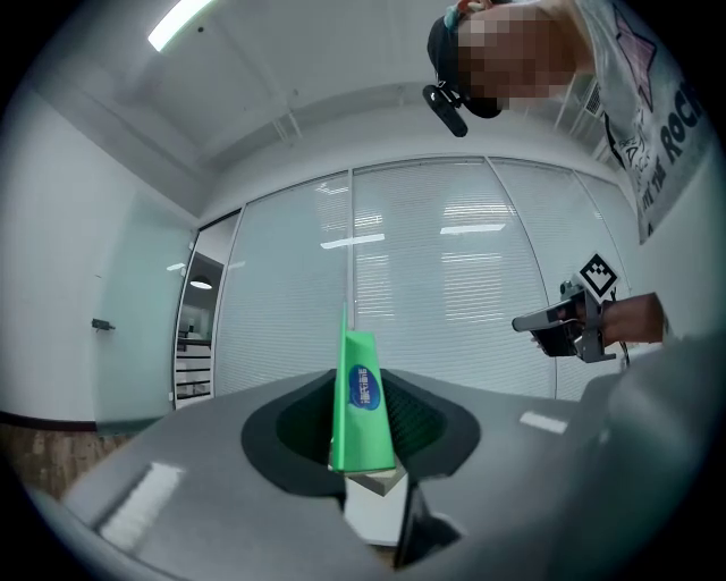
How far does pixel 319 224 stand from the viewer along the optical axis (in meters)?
1.150

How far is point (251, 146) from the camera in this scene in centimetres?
170.6

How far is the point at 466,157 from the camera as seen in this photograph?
1027 millimetres

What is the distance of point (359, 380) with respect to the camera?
0.092 meters

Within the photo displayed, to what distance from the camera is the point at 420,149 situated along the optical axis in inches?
46.12

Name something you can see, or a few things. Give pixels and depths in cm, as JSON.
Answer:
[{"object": "green blue-labelled carton", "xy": [362, 397], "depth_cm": 8.3}]

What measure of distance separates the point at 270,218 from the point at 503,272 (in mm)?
1727

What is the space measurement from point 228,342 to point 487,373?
1616 millimetres

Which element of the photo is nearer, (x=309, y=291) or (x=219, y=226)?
(x=309, y=291)

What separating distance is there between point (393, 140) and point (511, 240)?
1337mm

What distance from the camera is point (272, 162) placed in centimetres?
165.9

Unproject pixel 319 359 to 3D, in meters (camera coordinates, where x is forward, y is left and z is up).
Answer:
(0.856, 0.228, -0.386)

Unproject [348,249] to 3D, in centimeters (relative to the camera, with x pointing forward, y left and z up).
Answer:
(102.0, 8.0, 23.4)

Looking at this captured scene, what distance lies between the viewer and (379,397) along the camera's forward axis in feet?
0.271

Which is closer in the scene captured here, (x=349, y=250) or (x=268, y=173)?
(x=349, y=250)

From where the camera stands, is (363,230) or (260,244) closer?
(363,230)

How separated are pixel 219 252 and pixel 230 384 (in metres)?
1.570

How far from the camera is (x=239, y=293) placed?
1132mm
